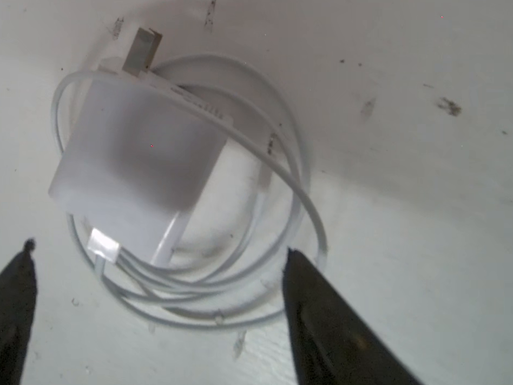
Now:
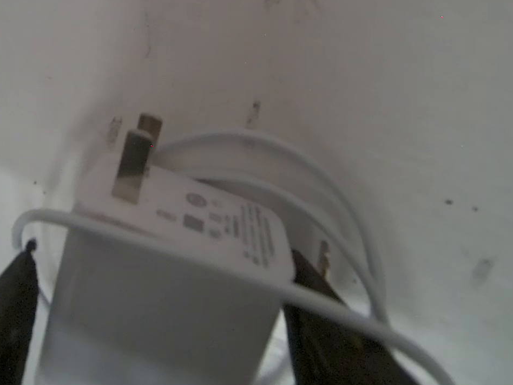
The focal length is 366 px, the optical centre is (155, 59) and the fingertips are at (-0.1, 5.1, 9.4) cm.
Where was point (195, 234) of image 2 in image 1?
[174, 93]
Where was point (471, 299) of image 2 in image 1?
[360, 131]
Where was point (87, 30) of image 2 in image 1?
out of view
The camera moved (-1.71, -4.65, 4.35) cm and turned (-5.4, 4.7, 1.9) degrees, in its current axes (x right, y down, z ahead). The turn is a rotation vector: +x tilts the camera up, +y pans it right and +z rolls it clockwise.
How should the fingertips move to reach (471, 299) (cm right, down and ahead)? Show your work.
Match in image 1: (360, 131)
Lens distortion: small
With the camera's turn undone = (360, 131) rotated by (5.4, -4.7, -1.9) degrees = (321, 88)
Shift in y = 88 - 299 = -211 px
Pixels from centre = 88 - 59 = 29 px
Depth = (focal length * move down - pixels from centre * move ahead) / shift = (366 * (-4.65) - 29 * 4.35) / (-211) = (-1701.9 - 126.15) / (-211) = -1828.05 / (-211) = 8.7 cm
Right of the camera: about 7.5 cm
Down from the camera: about 5.3 cm
From the fingertips = (right, down, depth) - fingertips = (7.5, 5.3, 8.7) - (-0.1, 5.1, 9.4) = (7.6, 0.2, -0.7) cm
Would the fingertips close on that exact spot? no
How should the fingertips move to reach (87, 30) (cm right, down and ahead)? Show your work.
Match in image 1: out of view, so can't triangulate
Estimated depth: about 10.9 cm
Right of the camera = (x - centre x) * depth / focal length = (87 - 155) * 10.9 / 366 = -2.0 cm
Down from the camera = (y - centre y) * depth / focal length = (30 - 59) * 10.9 / 366 = -0.9 cm
From the fingertips = (right, down, depth) - fingertips = (-2.0, -0.9, 10.9) - (-0.1, 5.1, 9.4) = (-1.9, -6.0, 1.5) cm
Would the fingertips close on that exact spot? no
